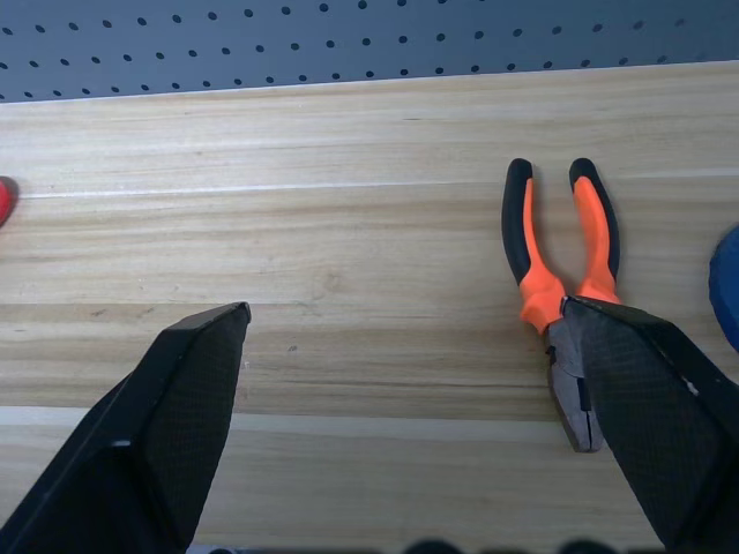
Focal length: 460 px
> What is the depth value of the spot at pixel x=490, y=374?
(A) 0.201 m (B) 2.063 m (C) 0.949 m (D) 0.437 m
A
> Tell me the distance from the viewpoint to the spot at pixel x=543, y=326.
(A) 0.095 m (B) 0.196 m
B
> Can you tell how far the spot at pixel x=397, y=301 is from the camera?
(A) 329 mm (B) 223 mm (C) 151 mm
B
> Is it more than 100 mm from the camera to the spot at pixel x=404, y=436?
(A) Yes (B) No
A
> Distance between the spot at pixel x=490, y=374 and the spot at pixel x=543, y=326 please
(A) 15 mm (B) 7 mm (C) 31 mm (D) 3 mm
C
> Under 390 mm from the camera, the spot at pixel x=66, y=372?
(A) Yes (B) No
A
